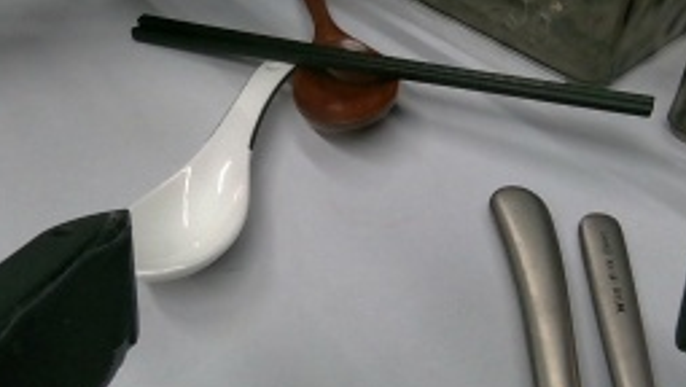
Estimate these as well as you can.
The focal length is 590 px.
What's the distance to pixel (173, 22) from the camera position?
approx. 0.281 metres

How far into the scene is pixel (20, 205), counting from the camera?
approx. 0.222 metres

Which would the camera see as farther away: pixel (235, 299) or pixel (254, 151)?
pixel (254, 151)

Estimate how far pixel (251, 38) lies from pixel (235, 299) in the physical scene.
approx. 0.127 metres

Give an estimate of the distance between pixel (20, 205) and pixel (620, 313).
approx. 0.210 metres

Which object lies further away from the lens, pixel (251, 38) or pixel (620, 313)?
pixel (251, 38)

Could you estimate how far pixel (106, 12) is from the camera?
approx. 0.320 metres

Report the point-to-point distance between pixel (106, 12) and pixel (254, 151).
approx. 0.157 metres

